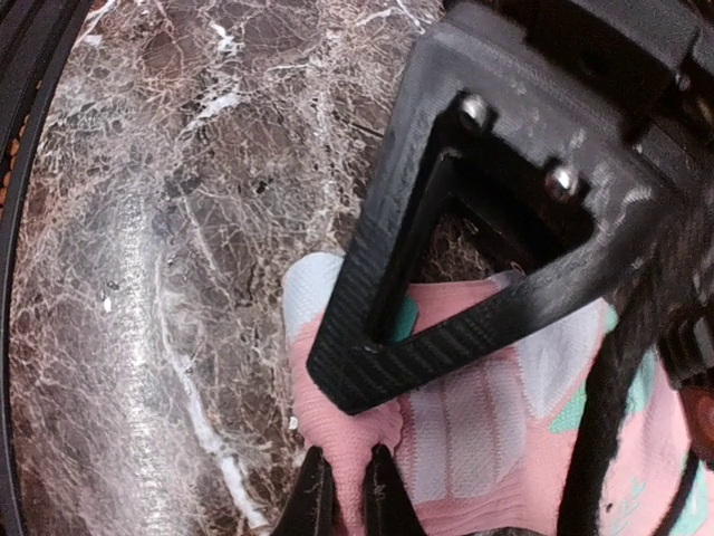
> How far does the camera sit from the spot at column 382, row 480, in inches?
3
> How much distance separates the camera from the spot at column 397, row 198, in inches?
3
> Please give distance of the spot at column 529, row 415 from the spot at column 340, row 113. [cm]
14
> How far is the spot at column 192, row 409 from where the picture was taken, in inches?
4
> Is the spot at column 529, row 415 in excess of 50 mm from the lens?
Yes
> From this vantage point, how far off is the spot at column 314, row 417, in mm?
95
